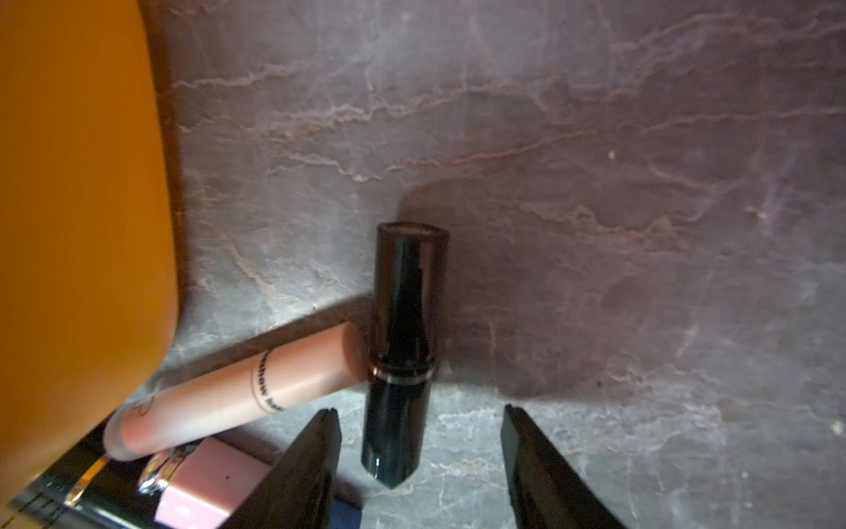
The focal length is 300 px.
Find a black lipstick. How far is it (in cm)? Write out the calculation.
Pixel: (402, 347)
Edge pixels: (369, 353), (436, 357)
Size in pixels = sqrt((436 - 369)^2 + (357 - 353)^2) = 67 px
Physical size ≈ 2.0 cm
Depth = focal length * physical size / size in pixels = 300 * 2.0 / 67 = 9.0 cm
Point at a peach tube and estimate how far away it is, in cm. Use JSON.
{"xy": [237, 393], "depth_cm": 9.3}
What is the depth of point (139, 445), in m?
0.10
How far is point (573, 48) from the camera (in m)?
0.08
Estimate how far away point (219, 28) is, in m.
0.08
